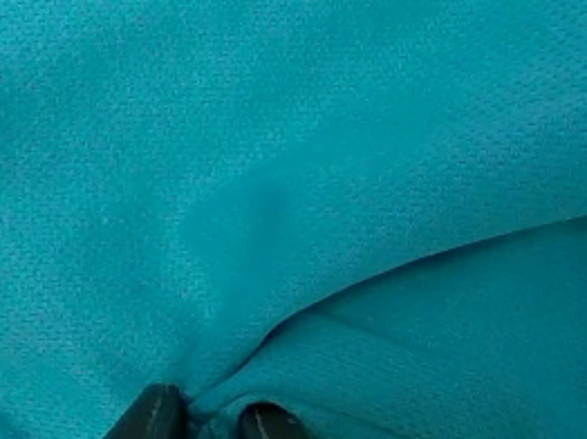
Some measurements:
The camera sees pixel (471,195) at a depth of 13.0 cm.
The Euclidean distance from pixel (438,366) to pixel (471,195) measures 2.6 cm.
Looking through the camera, pixel (54,225) is about 15.0 cm away.
The image puts pixel (84,249) at a depth of 14.9 cm.
